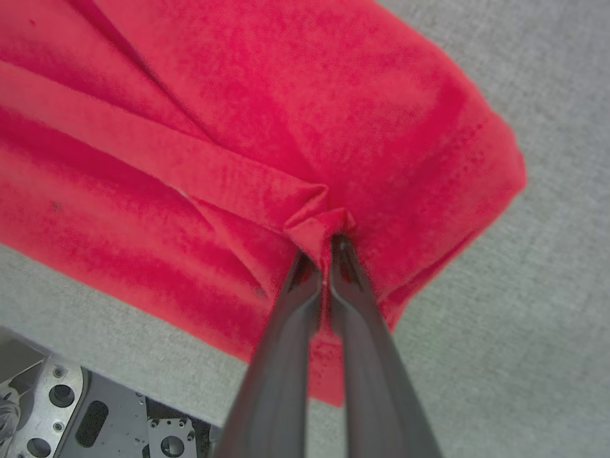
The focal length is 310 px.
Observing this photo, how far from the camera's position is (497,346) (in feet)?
0.369

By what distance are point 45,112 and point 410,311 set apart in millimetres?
138

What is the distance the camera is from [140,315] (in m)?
0.121

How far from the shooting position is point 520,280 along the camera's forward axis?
10.8 centimetres

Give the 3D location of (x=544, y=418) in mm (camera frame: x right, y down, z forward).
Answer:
(96, 76, 117)

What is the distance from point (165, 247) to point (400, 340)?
0.293 ft

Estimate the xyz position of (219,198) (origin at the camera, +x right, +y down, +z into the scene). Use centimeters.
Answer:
(-2.7, -1.0, 10.1)

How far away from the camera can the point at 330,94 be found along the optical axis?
0.098m

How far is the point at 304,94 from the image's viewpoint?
99 millimetres

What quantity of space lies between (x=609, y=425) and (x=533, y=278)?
0.077 m

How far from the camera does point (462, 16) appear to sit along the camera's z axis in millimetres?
95

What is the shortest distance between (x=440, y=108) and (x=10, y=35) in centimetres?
13.9

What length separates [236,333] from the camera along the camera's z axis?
0.111 meters

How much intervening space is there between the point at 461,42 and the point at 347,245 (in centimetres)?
7.5

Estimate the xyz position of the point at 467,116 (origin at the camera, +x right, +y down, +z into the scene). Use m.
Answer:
(0.048, -0.034, 0.090)

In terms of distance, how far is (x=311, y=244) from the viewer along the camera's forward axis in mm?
95

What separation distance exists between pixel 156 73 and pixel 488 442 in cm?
18.3

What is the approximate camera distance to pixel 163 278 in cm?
11.0
